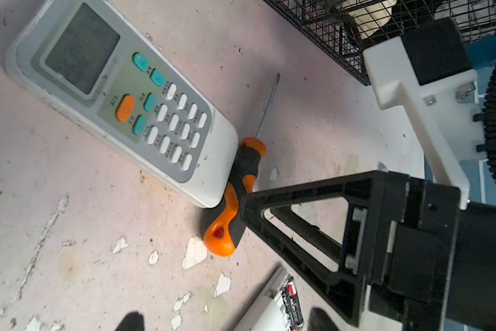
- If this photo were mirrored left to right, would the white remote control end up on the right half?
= yes
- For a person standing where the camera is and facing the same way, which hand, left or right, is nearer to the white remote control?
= left
